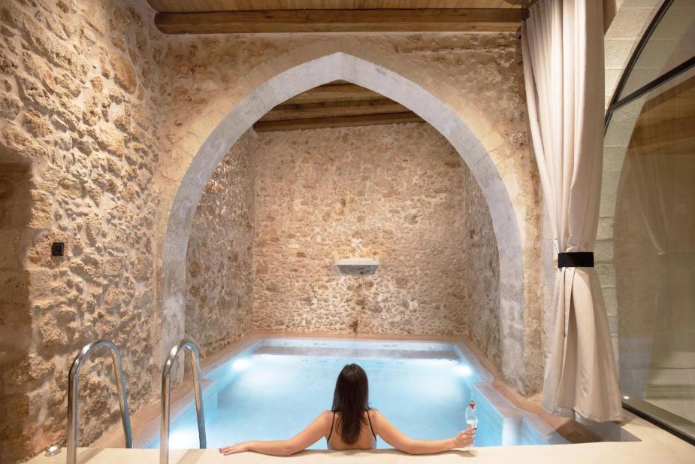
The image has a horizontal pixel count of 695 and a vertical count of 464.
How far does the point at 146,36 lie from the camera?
2740mm

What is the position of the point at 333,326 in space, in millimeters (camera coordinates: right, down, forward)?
(-233, 1541, 5506)

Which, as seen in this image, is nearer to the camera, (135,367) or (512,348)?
(135,367)

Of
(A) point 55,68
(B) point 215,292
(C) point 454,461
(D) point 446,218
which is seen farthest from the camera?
(D) point 446,218

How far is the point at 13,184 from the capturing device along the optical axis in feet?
5.45

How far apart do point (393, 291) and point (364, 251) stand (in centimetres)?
78

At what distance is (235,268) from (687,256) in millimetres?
4754

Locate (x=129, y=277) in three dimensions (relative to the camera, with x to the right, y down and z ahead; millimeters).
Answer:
(-1538, 327, 2385)

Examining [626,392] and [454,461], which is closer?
[454,461]

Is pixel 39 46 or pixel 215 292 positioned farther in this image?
pixel 215 292

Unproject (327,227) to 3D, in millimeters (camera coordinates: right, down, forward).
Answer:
(-319, -66, 5558)

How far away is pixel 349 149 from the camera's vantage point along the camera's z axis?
18.3 ft

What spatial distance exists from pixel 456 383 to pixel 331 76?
11.0 ft

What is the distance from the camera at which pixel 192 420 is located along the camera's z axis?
267 cm

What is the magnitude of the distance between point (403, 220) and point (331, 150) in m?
1.65

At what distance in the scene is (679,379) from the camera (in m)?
2.05

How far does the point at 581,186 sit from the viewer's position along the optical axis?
6.51 feet

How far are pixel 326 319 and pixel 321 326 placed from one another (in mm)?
145

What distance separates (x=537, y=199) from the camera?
2754 millimetres

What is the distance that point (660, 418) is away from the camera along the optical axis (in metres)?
1.87

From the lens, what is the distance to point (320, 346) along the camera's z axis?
15.8ft

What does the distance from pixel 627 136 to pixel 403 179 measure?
330 centimetres

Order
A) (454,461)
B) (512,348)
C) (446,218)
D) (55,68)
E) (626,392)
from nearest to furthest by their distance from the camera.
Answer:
1. (454,461)
2. (55,68)
3. (626,392)
4. (512,348)
5. (446,218)
